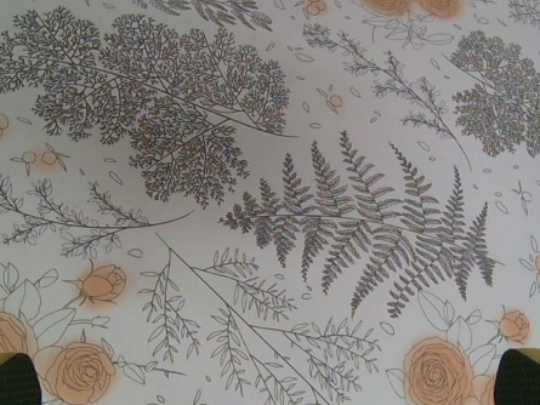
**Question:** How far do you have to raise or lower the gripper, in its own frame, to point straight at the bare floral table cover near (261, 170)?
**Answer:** Down by 2.4 cm.

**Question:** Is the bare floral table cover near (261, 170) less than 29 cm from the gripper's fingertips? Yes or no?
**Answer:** Yes.

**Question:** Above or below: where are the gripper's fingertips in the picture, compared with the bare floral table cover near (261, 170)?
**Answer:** Below.

